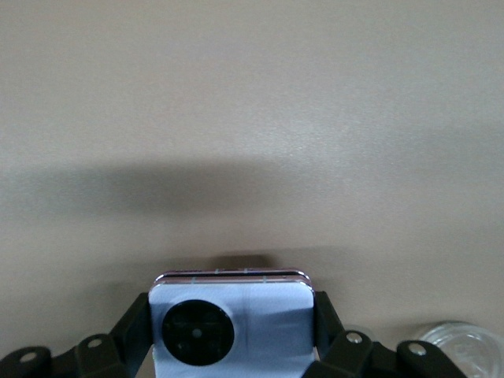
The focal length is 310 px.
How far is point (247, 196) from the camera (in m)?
0.171
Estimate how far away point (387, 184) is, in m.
0.172
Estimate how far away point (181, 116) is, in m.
0.167
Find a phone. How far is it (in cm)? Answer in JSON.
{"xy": [231, 327], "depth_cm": 12.5}
